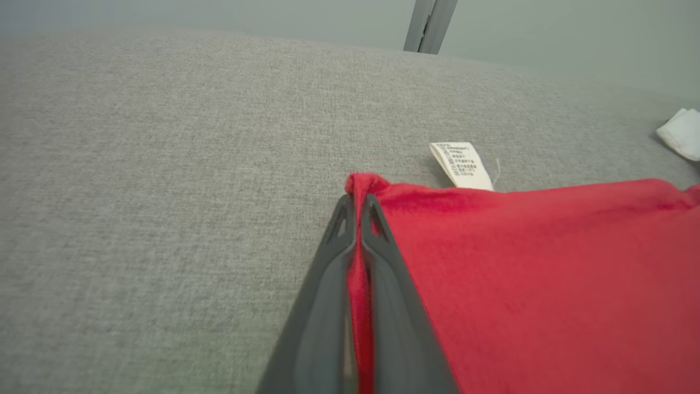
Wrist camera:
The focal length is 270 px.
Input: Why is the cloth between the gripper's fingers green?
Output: It isn't green; it's red.
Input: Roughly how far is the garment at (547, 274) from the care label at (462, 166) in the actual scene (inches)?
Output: about 2.3 in
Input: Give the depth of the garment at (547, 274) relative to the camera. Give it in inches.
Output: about 4.2 in
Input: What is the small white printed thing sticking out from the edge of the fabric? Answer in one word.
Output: Label
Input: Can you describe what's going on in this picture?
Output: A dark gray two-fingered gripper is at the corner of a piece of red fabric, with a bit of the cloth between its fingertips. The fabric lies on a gray, finely textured surface, with a white printed tag poking out from its edge. Another white piece is visible at the far right, and a pale wall-like area is in the background.
